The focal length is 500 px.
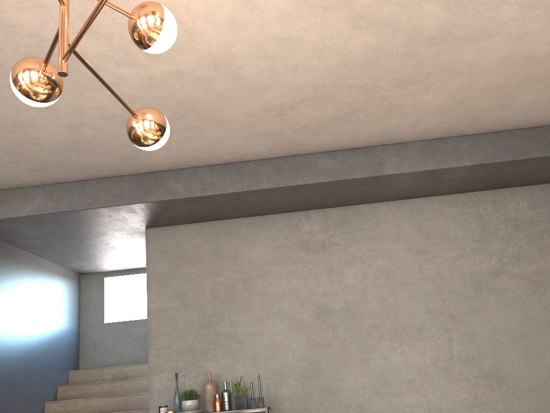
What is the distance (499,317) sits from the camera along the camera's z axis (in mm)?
4785

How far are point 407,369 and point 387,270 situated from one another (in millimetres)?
978

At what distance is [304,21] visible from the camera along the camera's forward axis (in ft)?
10.0

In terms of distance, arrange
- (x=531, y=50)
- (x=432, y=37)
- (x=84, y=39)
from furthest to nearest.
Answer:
(x=531, y=50) > (x=432, y=37) > (x=84, y=39)

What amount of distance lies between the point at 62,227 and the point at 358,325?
3.16 meters

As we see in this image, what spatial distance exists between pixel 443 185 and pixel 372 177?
0.84 m

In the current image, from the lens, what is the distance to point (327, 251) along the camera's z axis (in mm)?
5154

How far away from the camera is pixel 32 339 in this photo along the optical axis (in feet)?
18.4

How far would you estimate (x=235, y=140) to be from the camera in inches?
172

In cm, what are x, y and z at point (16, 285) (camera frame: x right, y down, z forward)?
(-284, 86, 547)

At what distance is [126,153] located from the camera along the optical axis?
441 centimetres

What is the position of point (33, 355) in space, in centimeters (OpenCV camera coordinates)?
(-274, 169, 558)

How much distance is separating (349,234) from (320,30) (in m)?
2.51

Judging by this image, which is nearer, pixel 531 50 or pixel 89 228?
pixel 531 50

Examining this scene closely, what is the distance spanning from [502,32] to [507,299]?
2.67 meters

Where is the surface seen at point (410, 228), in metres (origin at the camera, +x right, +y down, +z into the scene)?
(1.40, 0.23, 5.16)

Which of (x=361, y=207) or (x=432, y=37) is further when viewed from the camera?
(x=361, y=207)

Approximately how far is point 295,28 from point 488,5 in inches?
45.3

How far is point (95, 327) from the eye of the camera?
6785mm

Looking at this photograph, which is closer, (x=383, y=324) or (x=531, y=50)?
(x=531, y=50)

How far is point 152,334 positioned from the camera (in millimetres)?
5021

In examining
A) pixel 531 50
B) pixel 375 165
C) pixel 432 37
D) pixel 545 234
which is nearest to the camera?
pixel 432 37

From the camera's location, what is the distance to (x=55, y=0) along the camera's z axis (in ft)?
8.97
